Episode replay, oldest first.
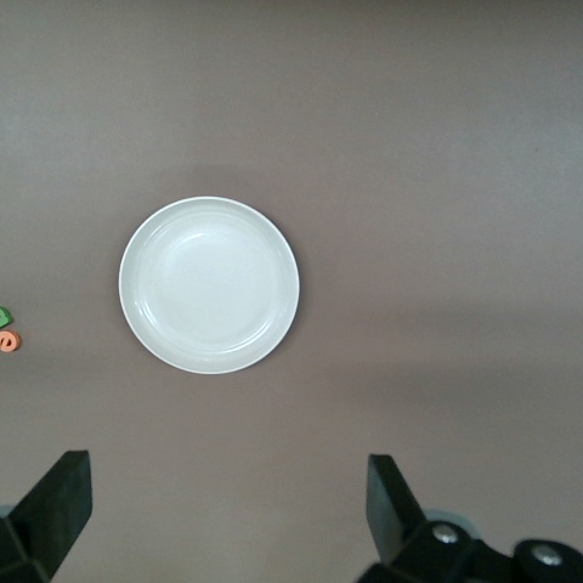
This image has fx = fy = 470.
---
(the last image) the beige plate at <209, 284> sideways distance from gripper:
Left by 0.048m.
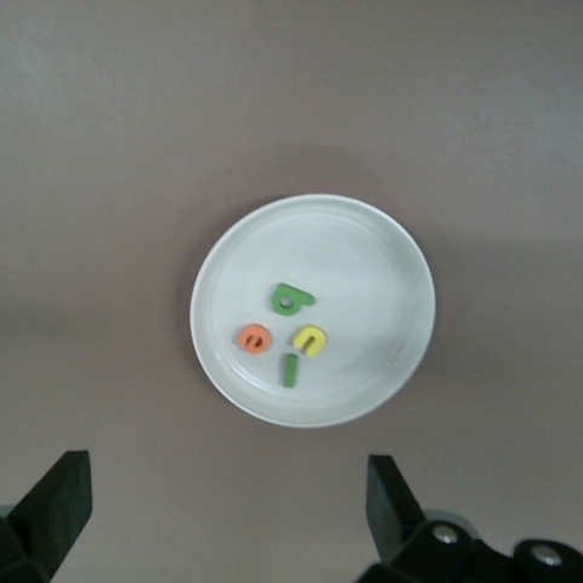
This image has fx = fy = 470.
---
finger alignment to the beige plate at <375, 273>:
Right by 0.106m; up by 0.049m.
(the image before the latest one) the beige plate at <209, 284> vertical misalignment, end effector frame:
Up by 0.026m.
